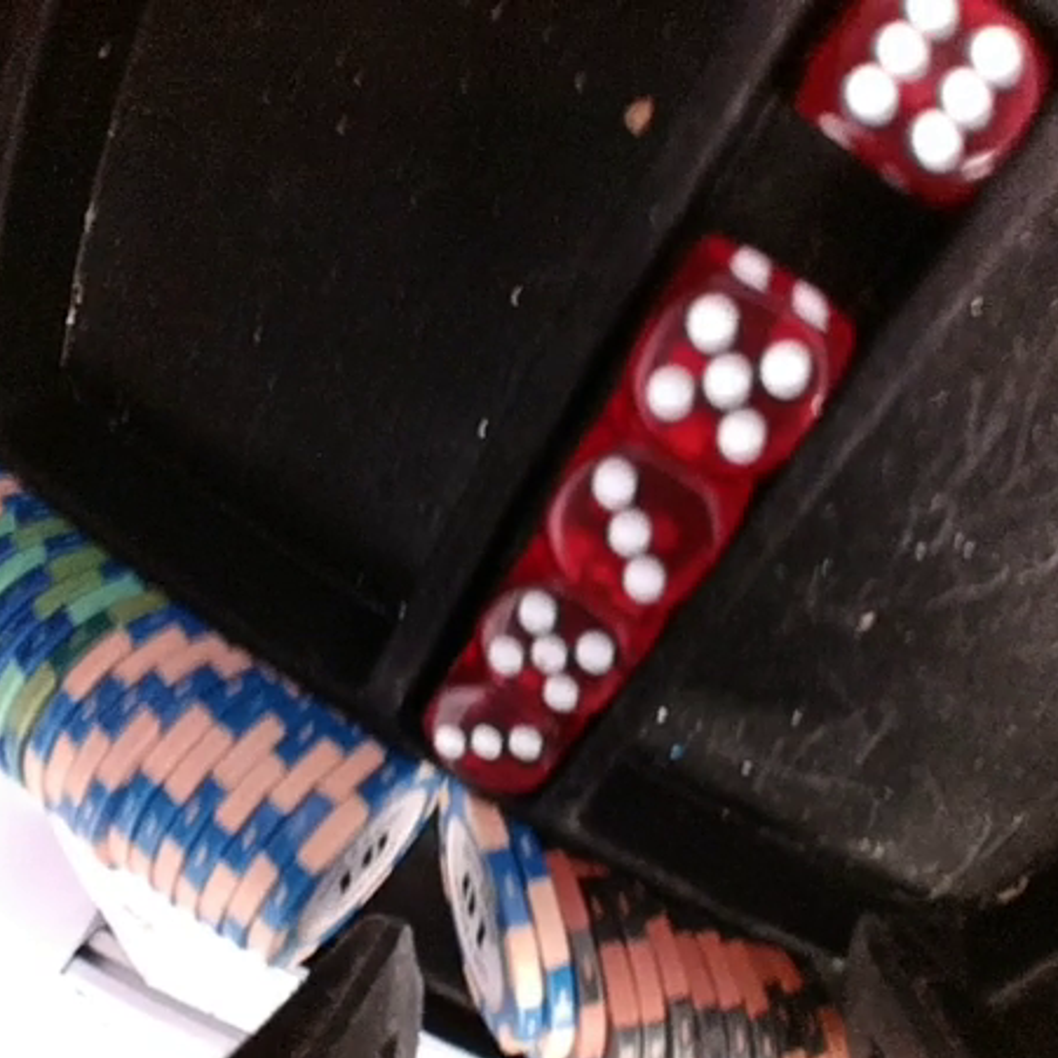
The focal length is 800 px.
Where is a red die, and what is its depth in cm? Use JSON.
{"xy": [737, 362], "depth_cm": 6.2}
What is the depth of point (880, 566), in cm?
8.4
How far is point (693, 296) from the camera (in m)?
0.061
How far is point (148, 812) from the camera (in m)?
0.078
